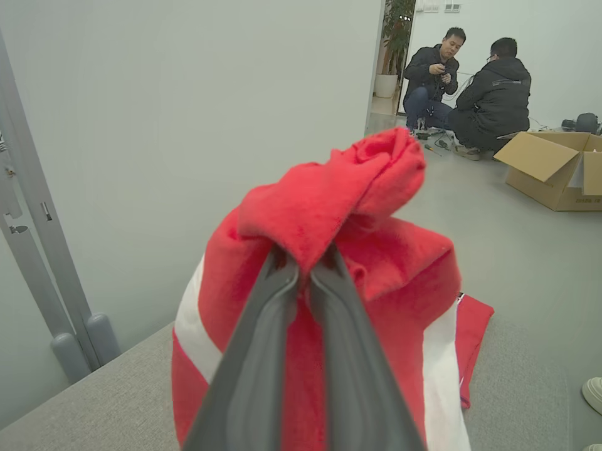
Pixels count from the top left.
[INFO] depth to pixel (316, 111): 0.92 metres
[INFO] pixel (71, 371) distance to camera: 0.60 metres
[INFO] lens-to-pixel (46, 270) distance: 0.51 metres
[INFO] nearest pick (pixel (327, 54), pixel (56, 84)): pixel (56, 84)
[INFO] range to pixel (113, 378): 0.38 metres
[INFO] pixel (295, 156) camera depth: 0.91 metres
